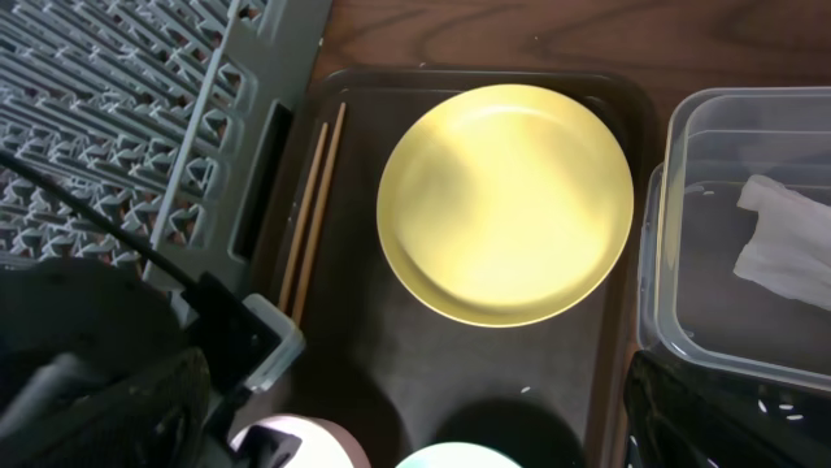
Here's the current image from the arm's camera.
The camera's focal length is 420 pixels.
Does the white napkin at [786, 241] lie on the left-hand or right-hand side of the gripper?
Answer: right
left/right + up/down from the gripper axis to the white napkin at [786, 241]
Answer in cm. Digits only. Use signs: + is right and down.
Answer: (21.9, 3.5)
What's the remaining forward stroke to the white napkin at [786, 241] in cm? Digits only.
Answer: 15.1
